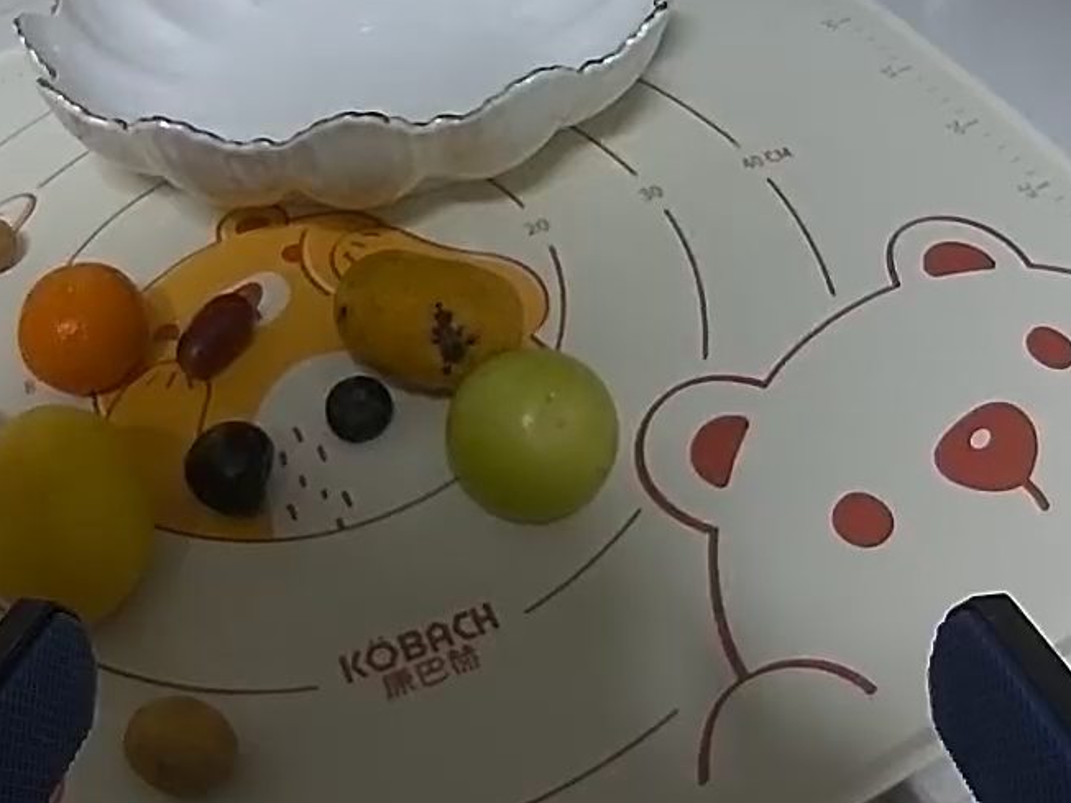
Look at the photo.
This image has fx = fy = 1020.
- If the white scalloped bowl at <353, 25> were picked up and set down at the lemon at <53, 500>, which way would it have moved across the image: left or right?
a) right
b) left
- b
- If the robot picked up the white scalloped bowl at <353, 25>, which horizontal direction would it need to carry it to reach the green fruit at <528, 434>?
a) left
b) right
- b
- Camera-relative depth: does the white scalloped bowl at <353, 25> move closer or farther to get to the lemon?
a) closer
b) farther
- a
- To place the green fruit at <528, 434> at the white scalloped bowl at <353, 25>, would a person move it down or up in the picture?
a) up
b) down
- a
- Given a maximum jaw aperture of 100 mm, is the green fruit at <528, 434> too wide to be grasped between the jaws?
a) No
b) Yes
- a
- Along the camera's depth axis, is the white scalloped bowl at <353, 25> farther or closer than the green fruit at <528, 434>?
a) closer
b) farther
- b
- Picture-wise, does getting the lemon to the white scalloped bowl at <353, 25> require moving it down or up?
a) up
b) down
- a
